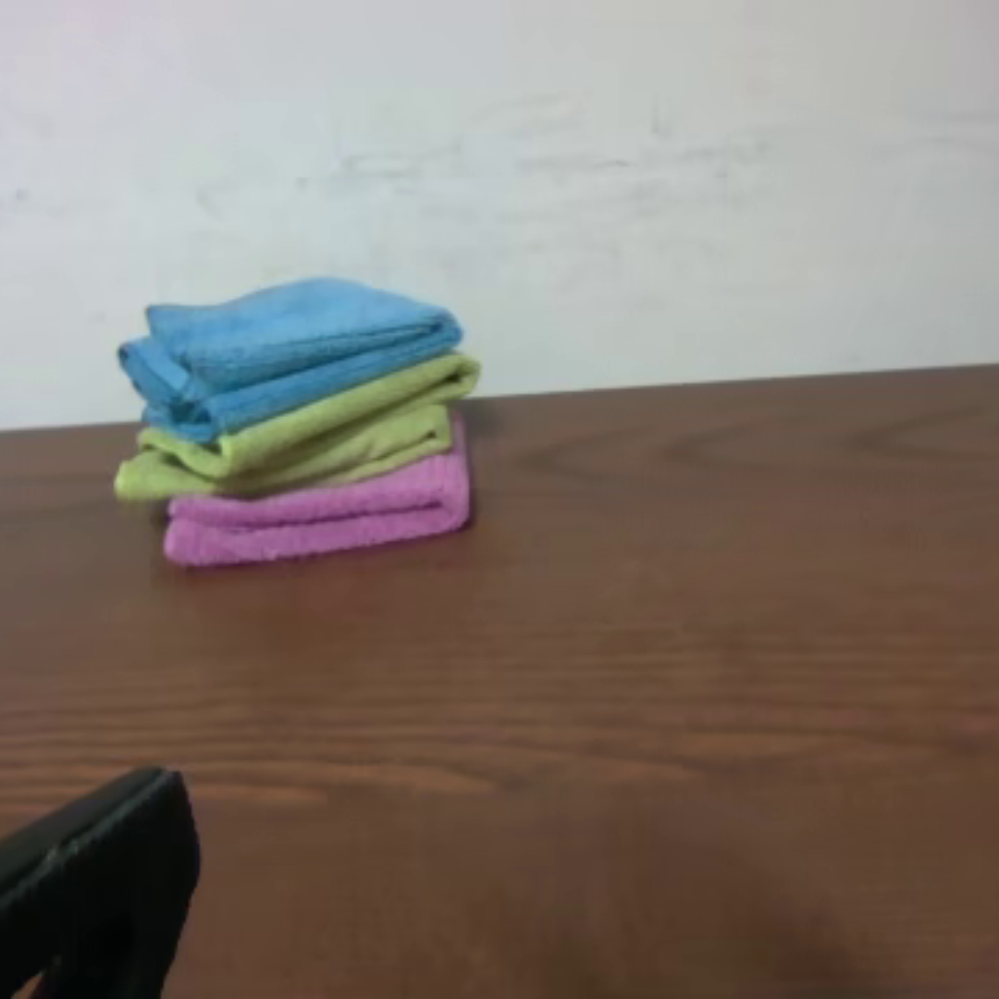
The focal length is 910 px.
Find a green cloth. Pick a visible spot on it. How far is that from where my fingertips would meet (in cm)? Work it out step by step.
Where the fingertips would meet: pixel (592, 820), depth ≈ 9.5 cm
Green cloth: pixel (376, 428), depth ≈ 48.3 cm
Ahead = object depth − fingertip depth = 48.3 − 9.5 = 38.8 cm
Right of the fingertips ≈ -12.0 cm
Down from the fingertips ≈ -7.3 cm
Distance = √(ahead² + right² + down²) = √(38.8² + (-12.0)² + (-7.3)²) = 41.3 cm
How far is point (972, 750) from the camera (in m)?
0.324
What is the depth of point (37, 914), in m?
0.071
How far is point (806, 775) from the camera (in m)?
0.319
